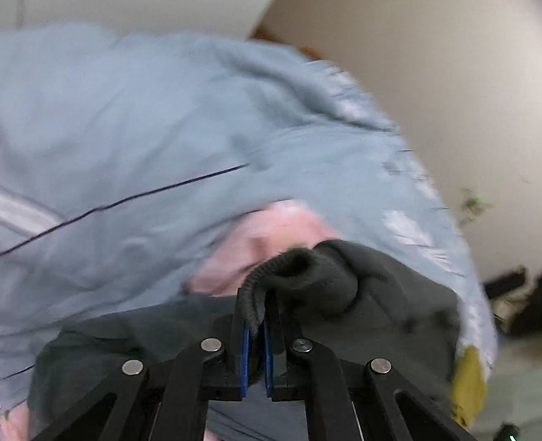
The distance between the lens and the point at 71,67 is 137 millimeters.
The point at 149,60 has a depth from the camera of 189 millimeters.
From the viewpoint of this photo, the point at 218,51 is 416 millimeters away.
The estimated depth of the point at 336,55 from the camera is 1721 millimeters.
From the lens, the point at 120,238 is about 176 millimeters away.
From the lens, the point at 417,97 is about 1464 millimeters away.
